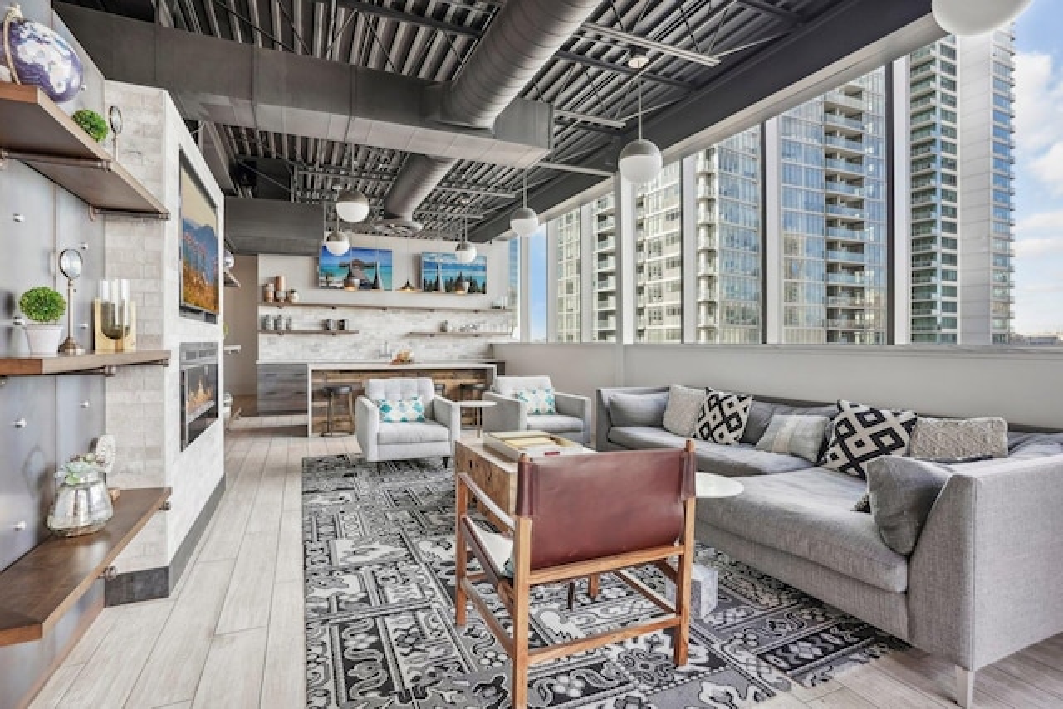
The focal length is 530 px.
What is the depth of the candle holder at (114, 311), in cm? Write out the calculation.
Edge pixels: (113, 278), (115, 352)
True size ≈ 30.3 cm
Size in pixels = √((115 - 113)² + (352 - 278)²) = 74 px
Distance = focal length × true size / size in pixels = 530 × 30.3 / 74 = 217.0 cm
